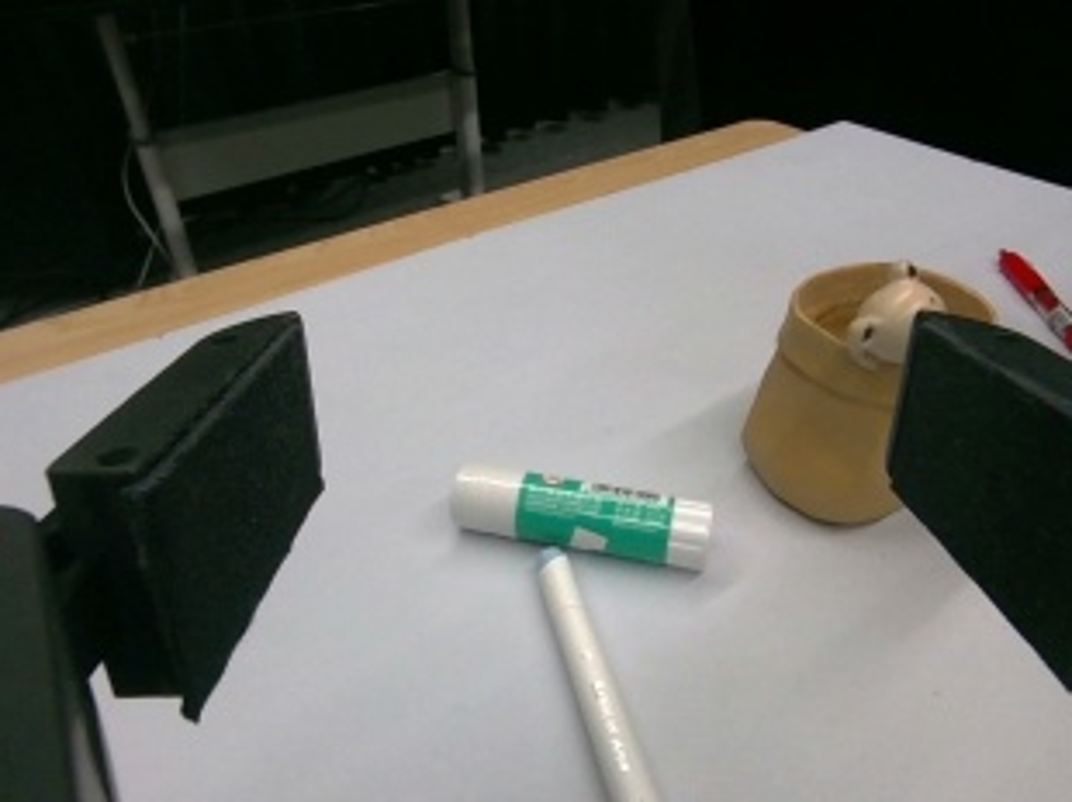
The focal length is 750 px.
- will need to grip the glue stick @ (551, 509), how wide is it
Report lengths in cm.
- roughly 2.4cm
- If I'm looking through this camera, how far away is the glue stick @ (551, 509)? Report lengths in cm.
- roughly 27.6cm
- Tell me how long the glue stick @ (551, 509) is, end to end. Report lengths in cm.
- roughly 9.4cm
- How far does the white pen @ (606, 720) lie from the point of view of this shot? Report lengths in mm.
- roughly 225mm
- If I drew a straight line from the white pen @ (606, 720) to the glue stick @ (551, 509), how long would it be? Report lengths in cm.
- roughly 7.7cm
